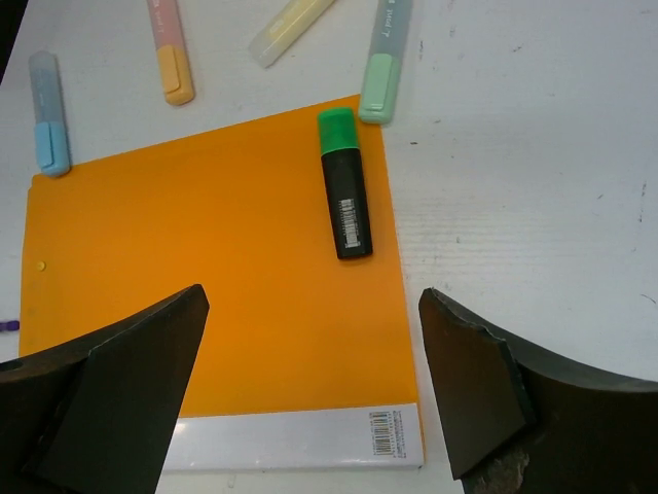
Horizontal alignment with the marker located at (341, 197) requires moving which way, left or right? Should be right.
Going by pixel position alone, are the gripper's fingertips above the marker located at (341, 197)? No.
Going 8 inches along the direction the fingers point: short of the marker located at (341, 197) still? no
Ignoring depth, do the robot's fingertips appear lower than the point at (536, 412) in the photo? No.
